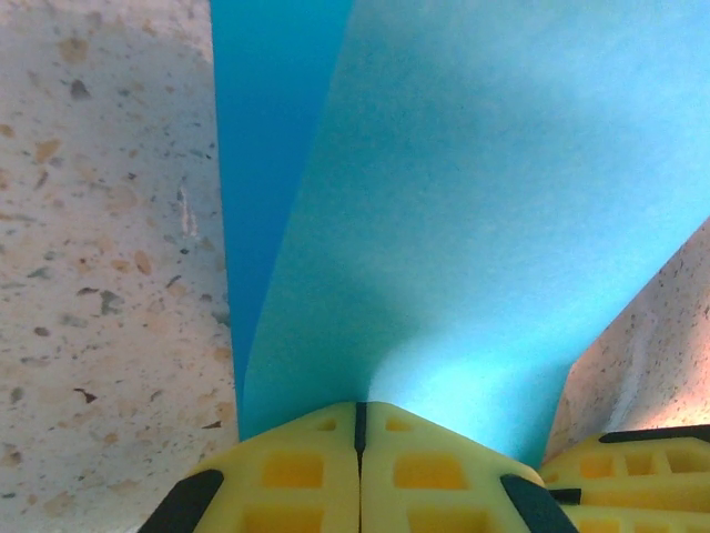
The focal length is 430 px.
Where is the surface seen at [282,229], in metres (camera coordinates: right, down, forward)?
(-0.012, -0.006, 0.072)

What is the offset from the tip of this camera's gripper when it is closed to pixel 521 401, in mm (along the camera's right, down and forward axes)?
(46, 4, 28)

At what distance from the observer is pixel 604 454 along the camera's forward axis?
5.30 inches

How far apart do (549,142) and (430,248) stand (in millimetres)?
38

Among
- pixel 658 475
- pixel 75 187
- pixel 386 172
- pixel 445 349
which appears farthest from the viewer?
pixel 658 475

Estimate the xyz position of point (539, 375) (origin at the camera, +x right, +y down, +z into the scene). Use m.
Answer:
(0.052, 0.031, 0.122)

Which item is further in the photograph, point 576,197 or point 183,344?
point 576,197

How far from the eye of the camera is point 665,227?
135 millimetres

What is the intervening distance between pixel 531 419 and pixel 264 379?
8.7 centimetres

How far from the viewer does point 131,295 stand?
0.211ft

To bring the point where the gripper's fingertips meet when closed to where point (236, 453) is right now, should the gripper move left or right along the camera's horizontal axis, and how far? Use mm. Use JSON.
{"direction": "left", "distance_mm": 20}

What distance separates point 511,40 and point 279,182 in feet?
0.17

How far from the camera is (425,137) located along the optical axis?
0.263ft

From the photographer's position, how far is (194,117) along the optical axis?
2.43 inches

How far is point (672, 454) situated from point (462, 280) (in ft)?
0.31

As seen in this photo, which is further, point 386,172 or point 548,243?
point 548,243

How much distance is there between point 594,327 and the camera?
131 mm

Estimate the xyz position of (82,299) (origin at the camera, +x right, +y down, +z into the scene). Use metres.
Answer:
(-0.039, 0.005, 0.061)

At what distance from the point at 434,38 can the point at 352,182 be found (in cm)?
2.8

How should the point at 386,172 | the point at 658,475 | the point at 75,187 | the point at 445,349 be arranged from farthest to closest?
the point at 658,475
the point at 445,349
the point at 386,172
the point at 75,187

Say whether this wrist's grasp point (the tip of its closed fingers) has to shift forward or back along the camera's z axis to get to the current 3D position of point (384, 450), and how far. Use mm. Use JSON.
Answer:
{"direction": "back", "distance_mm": 24}

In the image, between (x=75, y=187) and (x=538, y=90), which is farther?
(x=538, y=90)

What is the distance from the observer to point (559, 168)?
0.334 feet

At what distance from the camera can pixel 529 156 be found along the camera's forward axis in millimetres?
95

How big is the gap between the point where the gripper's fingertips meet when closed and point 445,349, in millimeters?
26

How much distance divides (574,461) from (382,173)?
0.387 ft

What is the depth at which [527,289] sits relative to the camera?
10.8cm
